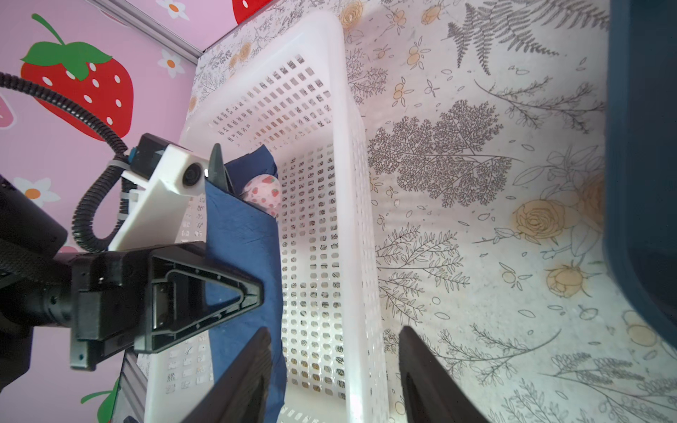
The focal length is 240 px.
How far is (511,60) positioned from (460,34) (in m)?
0.06

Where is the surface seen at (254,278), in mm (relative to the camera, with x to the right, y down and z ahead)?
(-61, 46, 174)

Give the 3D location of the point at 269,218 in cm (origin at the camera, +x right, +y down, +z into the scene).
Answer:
(-5.2, 0.4, 17.9)

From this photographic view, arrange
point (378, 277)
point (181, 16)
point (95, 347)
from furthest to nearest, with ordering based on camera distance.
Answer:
point (181, 16) → point (378, 277) → point (95, 347)

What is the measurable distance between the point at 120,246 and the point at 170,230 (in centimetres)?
3.7

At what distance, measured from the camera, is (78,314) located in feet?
0.46

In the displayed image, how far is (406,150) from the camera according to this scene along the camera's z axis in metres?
0.24

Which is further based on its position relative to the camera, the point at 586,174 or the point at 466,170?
the point at 466,170

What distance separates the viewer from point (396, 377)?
21.1 centimetres

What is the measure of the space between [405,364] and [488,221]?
0.14 metres

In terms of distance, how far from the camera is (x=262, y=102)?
263mm

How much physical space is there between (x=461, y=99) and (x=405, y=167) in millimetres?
73

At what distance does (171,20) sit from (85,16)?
0.518 feet

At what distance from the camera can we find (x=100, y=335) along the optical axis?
141 millimetres

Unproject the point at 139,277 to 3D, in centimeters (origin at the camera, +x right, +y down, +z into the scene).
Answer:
(-13.2, 4.1, 15.7)

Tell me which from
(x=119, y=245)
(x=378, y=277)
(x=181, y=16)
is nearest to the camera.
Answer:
(x=119, y=245)

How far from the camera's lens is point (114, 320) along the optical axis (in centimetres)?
14.9

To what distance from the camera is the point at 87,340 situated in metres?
0.14

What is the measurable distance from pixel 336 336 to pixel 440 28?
0.31 meters

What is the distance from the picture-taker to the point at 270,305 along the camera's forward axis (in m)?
0.17

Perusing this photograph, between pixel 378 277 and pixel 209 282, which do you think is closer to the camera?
pixel 209 282

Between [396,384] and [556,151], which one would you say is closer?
[556,151]

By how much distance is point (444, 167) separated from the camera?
8.40 inches
